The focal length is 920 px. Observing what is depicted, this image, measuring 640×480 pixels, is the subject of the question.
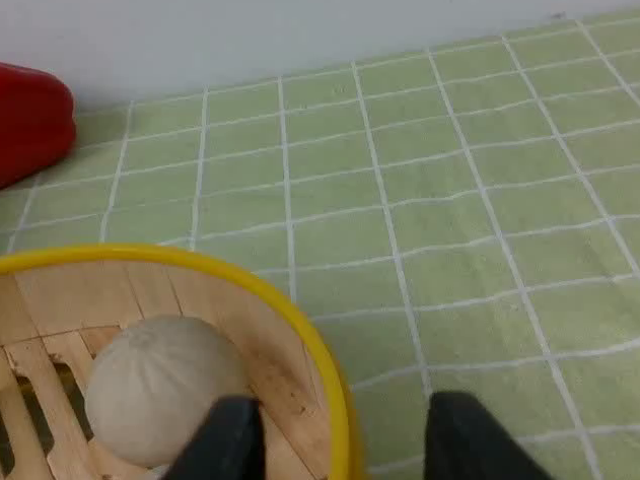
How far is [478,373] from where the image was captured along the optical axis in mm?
350

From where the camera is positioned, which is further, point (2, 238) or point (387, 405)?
point (2, 238)

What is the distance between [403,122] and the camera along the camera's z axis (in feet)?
1.704

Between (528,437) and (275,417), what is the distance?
8.9 cm

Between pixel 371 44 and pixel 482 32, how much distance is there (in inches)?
2.84

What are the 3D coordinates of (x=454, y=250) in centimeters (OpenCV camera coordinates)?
(6.1, 0.5, 41.5)

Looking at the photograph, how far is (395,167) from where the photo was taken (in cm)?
48.1

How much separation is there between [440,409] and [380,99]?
0.448 meters

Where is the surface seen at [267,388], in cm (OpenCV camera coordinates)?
(-1.8, 5.1, 31.5)

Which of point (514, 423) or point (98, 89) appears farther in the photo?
point (98, 89)

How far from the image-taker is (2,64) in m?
0.524

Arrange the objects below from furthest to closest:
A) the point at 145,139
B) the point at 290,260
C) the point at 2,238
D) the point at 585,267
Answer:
the point at 145,139
the point at 2,238
the point at 290,260
the point at 585,267

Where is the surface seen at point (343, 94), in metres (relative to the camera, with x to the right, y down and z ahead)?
(0.014, -0.089, 0.559)

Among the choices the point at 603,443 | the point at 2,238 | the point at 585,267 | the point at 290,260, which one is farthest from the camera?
the point at 2,238

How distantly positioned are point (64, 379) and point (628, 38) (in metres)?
0.391

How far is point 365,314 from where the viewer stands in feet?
1.274

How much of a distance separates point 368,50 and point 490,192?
187 mm

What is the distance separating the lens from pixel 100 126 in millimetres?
579

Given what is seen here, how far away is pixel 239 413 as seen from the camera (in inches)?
4.25

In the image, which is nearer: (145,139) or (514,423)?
(514,423)

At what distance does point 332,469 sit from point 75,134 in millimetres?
370

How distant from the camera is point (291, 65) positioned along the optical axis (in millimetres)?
598

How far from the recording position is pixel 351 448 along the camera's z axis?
244 mm
